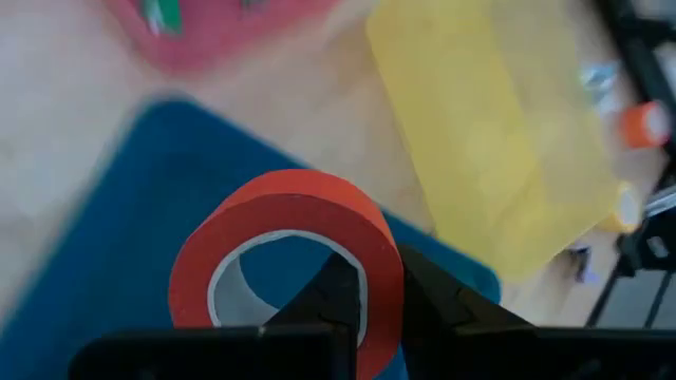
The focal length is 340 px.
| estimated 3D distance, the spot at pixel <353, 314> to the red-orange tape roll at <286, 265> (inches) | 7.6 |
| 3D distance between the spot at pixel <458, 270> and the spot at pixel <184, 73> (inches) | 9.8 |
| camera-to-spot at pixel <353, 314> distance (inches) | 2.5 |
